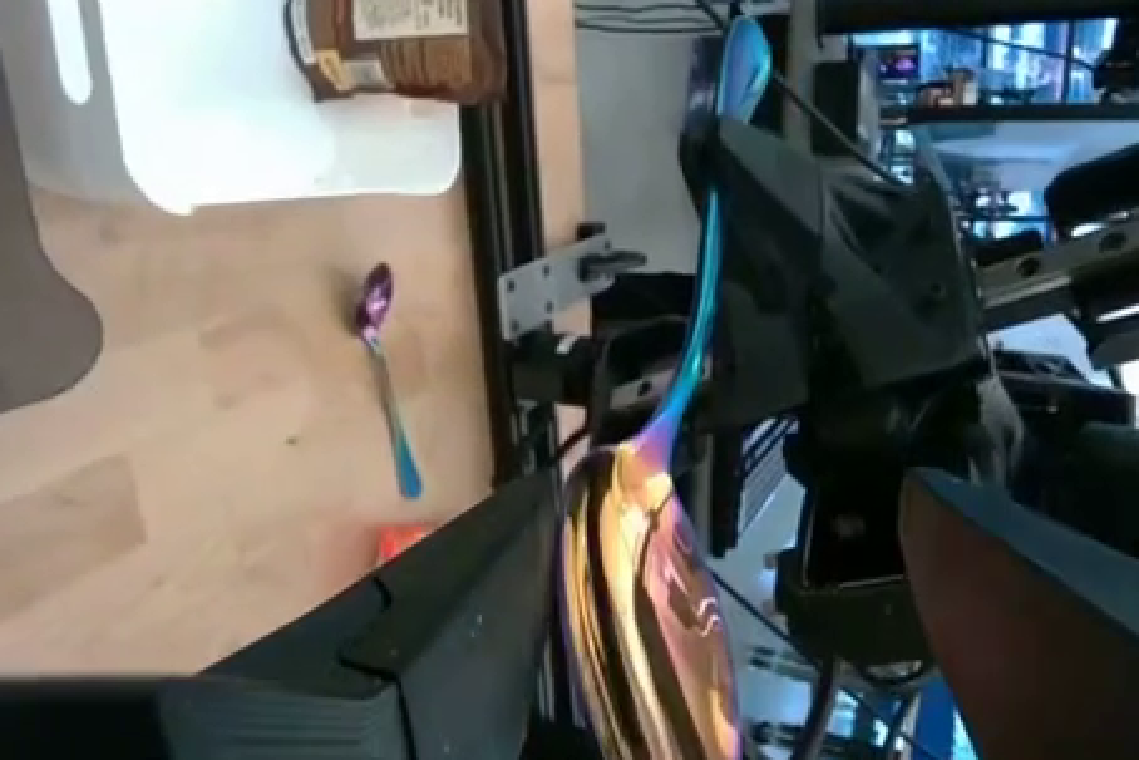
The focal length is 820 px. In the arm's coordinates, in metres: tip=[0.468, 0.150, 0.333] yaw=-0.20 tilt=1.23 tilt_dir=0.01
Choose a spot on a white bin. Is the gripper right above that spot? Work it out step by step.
White bin: at (219, 121)
Where the gripper would land: left of the image
Gap right in the image ~ 0.211 m
Gap up in the image ~ 0.091 m
Image right, in the arm's axes = (cos(yaw), sin(yaw)) = (cos(-0.20), sin(-0.20)) = (0.980, -0.199)
Image up, in the arm's axes = (-sin(yaw), cos(yaw)) = (0.199, 0.980)
Move = gap right * image right + gap up * image up = 0.211 * (0.980, -0.199) + 0.091 * (0.199, 0.980) = (0.225, 0.047) m
Target = tip + move = (0.468, 0.150) + (0.225, 0.047) = (0.693, 0.197) m
Distance to move = sqrt(0.225**2 + 0.047**2) = 0.230 m
Lined up (within 0.02 m)? 0.230 >= 0.02, so no
